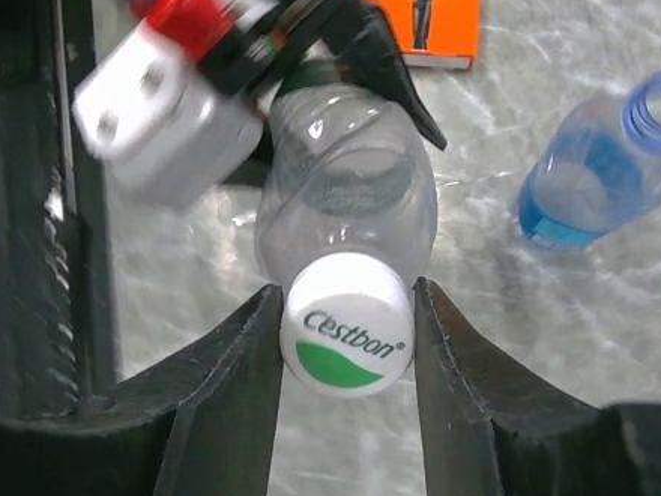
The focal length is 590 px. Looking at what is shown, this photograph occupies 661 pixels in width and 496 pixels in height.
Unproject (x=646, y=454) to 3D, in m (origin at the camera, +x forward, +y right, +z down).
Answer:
(0.031, 0.017, 0.011)

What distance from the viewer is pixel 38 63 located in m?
0.50

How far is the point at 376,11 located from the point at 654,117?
12.5 cm

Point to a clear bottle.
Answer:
(346,188)

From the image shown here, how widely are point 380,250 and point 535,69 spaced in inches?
13.07

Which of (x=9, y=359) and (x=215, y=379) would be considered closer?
(x=215, y=379)

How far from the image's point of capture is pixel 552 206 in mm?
325

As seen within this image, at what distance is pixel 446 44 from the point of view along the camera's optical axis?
1.457ft

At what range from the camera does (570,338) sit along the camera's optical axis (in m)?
0.42

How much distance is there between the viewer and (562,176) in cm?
30.1

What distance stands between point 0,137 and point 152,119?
39.6 centimetres

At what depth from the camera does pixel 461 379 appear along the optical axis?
0.277 feet

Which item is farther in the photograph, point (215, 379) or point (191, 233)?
point (191, 233)

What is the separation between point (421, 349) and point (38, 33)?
1.666 ft

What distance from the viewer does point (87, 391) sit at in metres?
0.46

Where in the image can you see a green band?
(334, 367)

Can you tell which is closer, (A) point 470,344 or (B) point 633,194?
(A) point 470,344

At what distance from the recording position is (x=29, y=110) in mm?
494

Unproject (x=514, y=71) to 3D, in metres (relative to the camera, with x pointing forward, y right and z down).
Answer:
(0.459, 0.147, -0.141)
